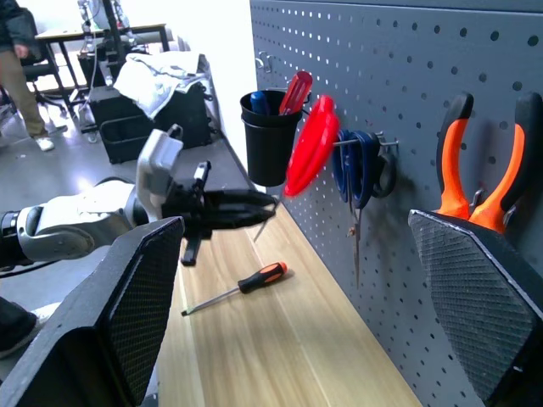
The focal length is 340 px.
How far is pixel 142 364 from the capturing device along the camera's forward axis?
7.0 cm

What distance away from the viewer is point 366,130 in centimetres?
34.4

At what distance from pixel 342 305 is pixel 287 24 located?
41.2cm

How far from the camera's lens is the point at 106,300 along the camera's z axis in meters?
0.060

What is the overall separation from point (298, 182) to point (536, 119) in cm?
17.3

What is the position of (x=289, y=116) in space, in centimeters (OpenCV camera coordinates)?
(2.8, -10.7, 41.4)

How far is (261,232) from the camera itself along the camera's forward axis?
0.652 m

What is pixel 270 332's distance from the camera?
463mm

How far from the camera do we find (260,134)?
43.0cm

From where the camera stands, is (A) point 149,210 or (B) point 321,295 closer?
(A) point 149,210

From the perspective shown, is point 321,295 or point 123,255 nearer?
point 123,255

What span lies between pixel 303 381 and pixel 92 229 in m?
0.301

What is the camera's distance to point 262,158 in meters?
0.454

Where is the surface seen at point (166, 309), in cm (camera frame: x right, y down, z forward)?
(-2.6, 2.7, 8.5)

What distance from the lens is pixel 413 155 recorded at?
0.288 metres

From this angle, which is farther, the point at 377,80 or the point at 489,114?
the point at 377,80

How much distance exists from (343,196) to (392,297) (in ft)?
0.431

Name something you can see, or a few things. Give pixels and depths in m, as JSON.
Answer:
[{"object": "small screwdriver", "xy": [242, 286], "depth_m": 0.528}]
